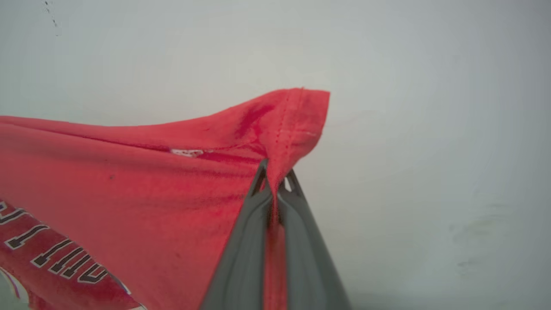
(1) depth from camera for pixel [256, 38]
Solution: 10.8 inches
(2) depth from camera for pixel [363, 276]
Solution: 18.2 inches
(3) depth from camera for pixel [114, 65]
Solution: 12.1 inches
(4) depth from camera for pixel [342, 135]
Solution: 12.5 inches
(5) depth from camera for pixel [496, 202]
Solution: 13.5 inches
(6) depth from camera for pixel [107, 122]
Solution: 13.8 inches
